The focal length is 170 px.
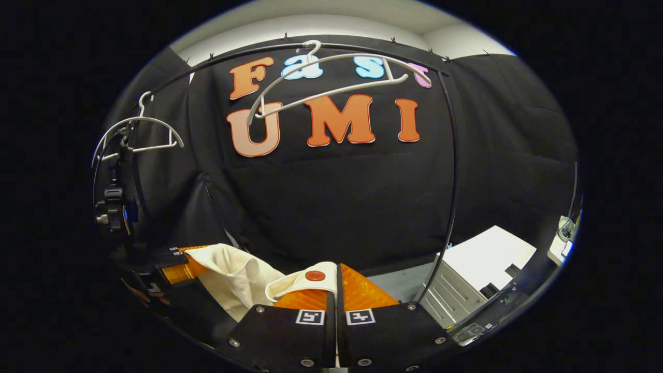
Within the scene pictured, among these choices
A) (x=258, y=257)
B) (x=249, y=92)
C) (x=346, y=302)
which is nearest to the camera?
(x=346, y=302)

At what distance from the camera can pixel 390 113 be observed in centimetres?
86.2

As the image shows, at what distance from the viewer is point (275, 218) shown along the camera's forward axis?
0.933 m

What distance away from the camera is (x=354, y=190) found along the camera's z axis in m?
0.901

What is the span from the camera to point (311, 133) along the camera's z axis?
2.751 feet

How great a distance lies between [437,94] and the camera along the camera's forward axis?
2.864 ft

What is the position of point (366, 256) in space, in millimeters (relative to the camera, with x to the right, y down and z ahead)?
(230, 505, 1026)

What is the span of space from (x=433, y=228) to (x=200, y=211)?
153.8cm

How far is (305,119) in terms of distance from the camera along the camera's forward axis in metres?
0.818

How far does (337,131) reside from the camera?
85.6 cm

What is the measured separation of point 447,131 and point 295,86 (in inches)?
43.91

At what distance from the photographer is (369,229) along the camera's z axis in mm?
961

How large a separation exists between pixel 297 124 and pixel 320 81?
13.54 inches

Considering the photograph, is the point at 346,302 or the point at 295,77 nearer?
the point at 346,302

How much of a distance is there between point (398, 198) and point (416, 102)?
0.759 metres

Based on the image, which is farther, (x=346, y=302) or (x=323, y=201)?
(x=323, y=201)

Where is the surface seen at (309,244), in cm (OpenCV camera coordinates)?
(-14.7, 39.1, 99.4)

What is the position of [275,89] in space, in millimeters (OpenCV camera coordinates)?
(-322, -648, 738)

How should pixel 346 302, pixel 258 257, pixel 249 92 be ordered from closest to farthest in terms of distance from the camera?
pixel 346 302 < pixel 249 92 < pixel 258 257

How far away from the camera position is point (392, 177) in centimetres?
90.7

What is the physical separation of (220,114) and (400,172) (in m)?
1.137

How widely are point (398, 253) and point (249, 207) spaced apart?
1.053 m
